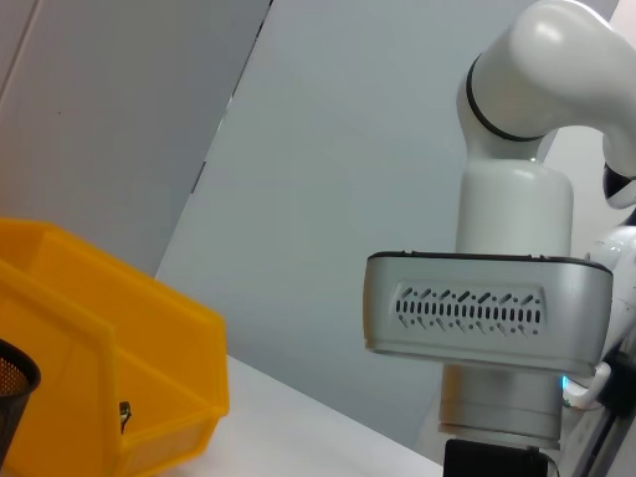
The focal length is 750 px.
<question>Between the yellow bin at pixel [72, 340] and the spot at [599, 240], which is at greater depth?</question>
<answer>The spot at [599, 240].</answer>
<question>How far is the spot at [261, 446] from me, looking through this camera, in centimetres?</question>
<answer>69 cm.</answer>
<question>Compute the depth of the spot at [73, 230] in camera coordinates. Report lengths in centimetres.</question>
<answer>73 cm.</answer>
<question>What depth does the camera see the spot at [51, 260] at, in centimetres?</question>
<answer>62 cm.</answer>
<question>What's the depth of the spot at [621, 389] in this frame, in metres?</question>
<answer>1.97 m.</answer>
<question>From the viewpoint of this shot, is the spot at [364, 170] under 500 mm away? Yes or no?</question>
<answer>No.</answer>
